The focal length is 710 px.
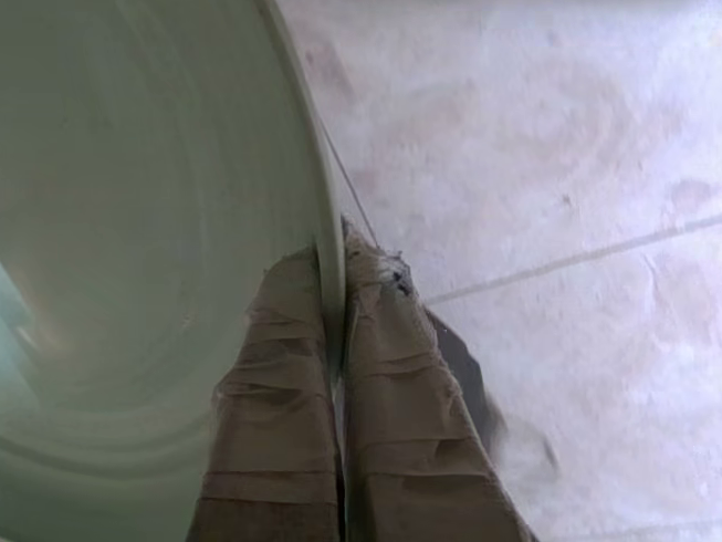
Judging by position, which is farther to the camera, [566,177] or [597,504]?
[597,504]

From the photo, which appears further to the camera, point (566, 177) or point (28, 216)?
point (566, 177)

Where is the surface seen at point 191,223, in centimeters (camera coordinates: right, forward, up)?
(-3.5, 14.6, 1.0)

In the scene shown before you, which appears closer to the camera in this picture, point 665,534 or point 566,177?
point 566,177

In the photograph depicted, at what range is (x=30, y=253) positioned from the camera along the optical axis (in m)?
0.166

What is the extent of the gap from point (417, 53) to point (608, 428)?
0.418 m

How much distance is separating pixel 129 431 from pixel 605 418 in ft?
2.146

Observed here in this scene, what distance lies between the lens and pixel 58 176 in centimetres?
15.6

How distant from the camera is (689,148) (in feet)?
1.999

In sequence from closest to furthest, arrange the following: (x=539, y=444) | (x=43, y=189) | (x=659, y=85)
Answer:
(x=43, y=189) → (x=659, y=85) → (x=539, y=444)

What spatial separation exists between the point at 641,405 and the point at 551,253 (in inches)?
7.32

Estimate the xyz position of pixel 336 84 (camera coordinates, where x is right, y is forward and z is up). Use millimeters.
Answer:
(-23, 636, 163)

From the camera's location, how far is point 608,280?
0.677 m

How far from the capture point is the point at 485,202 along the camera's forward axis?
665mm

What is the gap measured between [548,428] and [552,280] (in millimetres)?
172

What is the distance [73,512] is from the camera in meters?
0.172

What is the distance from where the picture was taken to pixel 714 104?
0.589 meters

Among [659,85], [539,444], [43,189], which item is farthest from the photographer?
[539,444]

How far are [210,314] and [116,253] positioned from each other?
2.8cm

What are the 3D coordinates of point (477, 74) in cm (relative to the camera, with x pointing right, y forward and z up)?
(9.3, 60.9, 16.0)

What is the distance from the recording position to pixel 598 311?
69.2 centimetres

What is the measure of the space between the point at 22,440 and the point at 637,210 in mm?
573

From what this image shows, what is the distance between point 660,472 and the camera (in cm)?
75.8
